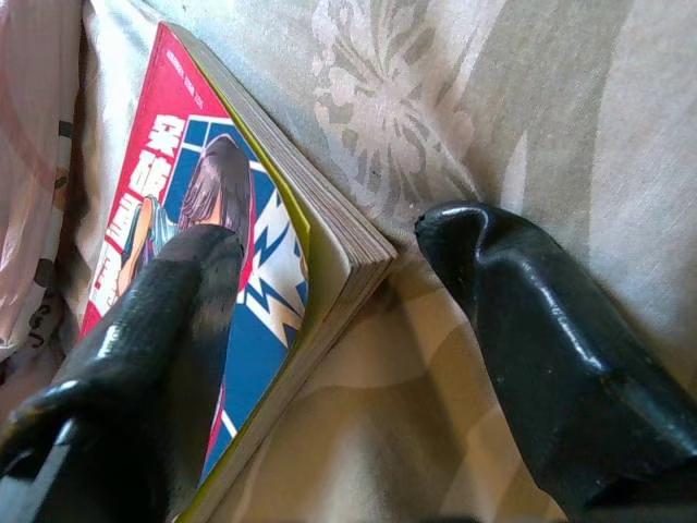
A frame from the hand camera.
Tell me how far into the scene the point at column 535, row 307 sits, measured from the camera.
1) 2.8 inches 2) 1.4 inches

1

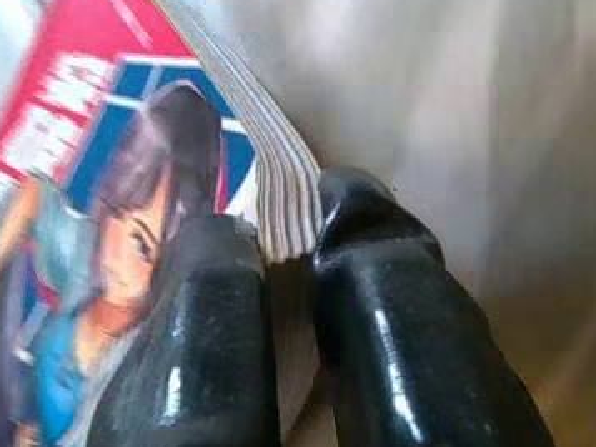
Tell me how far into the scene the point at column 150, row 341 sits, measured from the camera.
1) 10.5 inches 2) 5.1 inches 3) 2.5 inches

3

